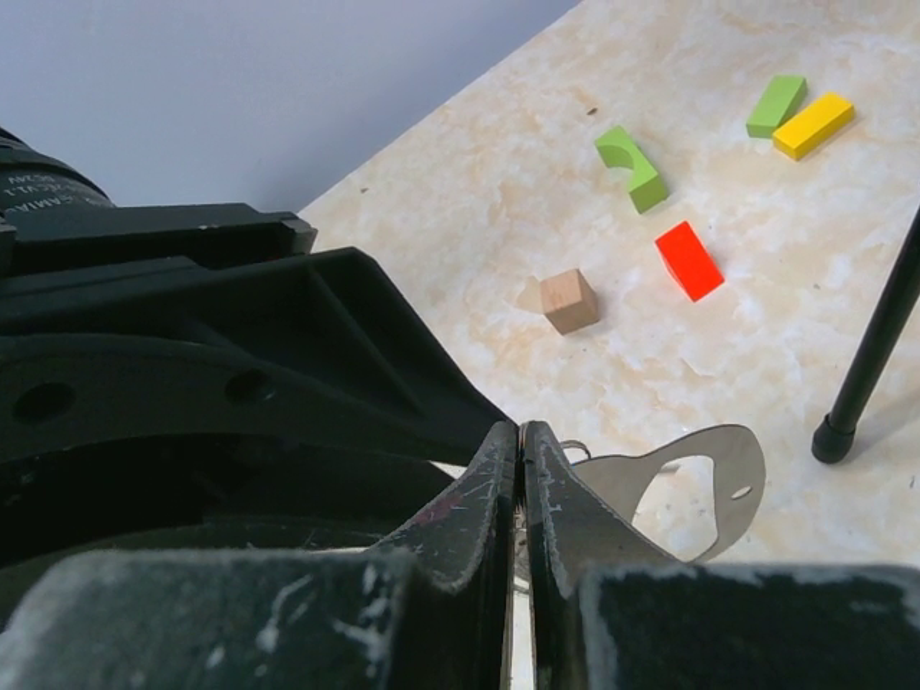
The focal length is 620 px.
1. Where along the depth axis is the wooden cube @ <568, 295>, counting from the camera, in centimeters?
About 42.6cm.
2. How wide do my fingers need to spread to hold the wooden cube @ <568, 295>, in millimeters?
About 37mm.
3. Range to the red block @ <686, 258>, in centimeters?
About 41.1cm.
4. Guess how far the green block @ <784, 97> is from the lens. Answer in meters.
About 0.452m.
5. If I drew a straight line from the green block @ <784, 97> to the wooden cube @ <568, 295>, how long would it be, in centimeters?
About 21.9cm.
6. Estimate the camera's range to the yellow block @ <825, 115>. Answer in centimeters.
About 42.7cm.
